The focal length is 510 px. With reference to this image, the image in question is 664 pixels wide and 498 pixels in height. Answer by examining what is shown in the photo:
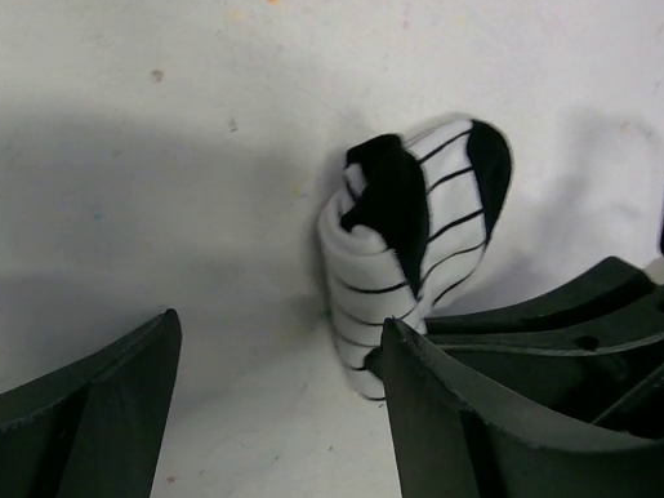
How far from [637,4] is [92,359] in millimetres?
340

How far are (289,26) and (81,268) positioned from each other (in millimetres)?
94

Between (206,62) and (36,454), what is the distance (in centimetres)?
10.9

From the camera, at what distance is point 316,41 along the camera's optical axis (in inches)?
6.39

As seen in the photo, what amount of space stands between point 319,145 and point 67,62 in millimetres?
81

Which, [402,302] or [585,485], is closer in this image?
[585,485]

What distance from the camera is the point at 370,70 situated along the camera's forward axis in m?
0.180

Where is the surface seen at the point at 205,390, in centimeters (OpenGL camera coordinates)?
(-4.2, -4.7, -16.3)

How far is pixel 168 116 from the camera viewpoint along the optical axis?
0.136 metres

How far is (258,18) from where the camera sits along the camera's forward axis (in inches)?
5.80

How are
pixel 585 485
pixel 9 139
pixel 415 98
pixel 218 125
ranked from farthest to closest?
pixel 415 98, pixel 218 125, pixel 9 139, pixel 585 485

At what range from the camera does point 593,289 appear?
0.215m

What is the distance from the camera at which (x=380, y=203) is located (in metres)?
0.166

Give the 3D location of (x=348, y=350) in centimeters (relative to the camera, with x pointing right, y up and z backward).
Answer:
(0.6, -3.8, -18.9)

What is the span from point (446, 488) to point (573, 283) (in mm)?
165

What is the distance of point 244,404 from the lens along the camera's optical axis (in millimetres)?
175

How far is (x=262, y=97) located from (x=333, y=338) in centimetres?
9.5

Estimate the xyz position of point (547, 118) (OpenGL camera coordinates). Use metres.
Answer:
(0.109, 0.066, -0.265)

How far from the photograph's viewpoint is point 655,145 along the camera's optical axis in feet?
1.212

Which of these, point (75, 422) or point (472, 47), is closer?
point (75, 422)

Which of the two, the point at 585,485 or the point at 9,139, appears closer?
the point at 585,485

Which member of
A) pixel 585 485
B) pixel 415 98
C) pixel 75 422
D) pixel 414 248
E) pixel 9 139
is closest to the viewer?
pixel 585 485

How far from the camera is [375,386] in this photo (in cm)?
19.7
